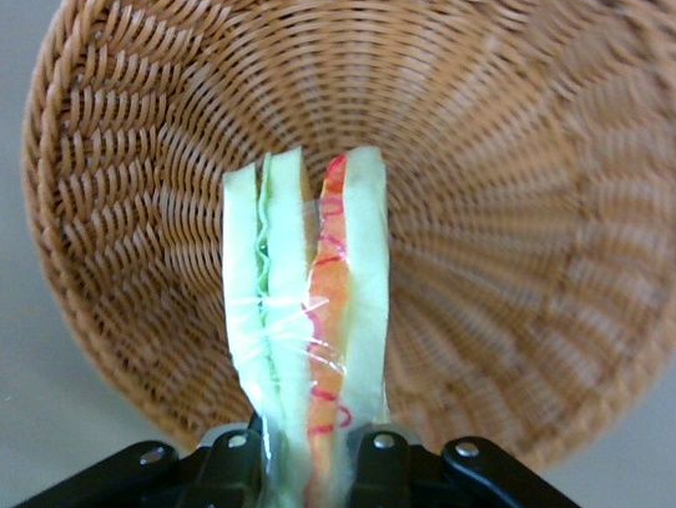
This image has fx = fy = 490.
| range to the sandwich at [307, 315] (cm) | 13.9 |
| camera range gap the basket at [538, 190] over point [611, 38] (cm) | 5.3 |
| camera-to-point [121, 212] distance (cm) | 24.8 |
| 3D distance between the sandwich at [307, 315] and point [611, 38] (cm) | 15.2 |
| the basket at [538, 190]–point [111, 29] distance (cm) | 20.0 |
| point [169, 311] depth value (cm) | 26.9 |
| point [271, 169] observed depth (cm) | 16.4 |
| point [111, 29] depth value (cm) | 19.7 |
